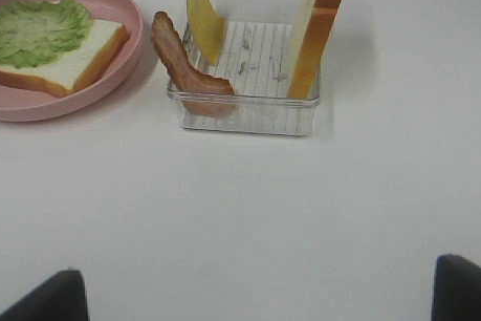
Prompt: Which side of the bacon strip is the white bread slice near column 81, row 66 on in the image, left or right?
Response: Left.

Prompt: i'm wondering: would 18 inches forward leave the fingertips short of the bacon strip? True or false?
Response: False.

